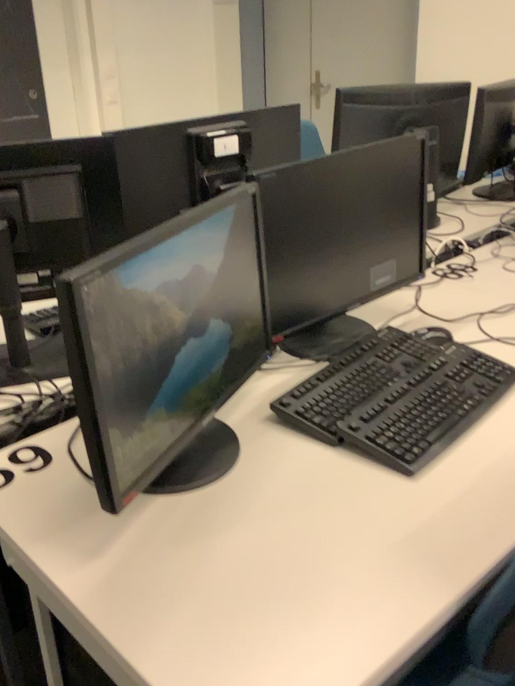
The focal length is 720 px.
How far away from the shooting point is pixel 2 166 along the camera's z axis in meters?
1.51

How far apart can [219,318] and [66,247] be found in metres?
0.51

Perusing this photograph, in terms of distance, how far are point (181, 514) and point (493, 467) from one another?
1.76ft

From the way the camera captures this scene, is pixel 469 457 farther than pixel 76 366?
Yes

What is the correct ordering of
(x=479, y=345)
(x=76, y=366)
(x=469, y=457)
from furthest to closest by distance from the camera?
(x=479, y=345), (x=469, y=457), (x=76, y=366)

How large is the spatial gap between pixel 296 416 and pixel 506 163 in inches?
74.5

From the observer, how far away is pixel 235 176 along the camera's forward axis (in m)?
1.77

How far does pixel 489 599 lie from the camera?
3.10 ft

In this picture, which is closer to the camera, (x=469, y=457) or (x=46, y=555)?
(x=46, y=555)

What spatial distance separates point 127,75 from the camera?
4.39m

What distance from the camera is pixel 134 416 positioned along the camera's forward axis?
1.06m

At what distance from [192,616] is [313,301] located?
2.58 ft

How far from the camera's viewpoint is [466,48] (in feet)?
11.4

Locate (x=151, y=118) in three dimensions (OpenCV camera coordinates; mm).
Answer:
(-693, -1462, 4661)

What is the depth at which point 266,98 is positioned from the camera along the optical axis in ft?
15.7

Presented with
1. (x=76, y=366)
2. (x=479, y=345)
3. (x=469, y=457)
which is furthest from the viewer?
(x=479, y=345)

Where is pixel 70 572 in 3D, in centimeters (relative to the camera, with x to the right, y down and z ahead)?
(-27, 33, 104)

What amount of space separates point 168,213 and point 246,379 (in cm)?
52

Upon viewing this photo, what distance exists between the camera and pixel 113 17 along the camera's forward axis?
4188mm

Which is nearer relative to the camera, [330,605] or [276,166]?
[330,605]

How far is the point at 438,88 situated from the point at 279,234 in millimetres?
1465

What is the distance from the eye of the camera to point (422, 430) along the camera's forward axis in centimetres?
131

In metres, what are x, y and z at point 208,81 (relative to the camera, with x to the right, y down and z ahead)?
(-0.33, -1.80, 4.91)
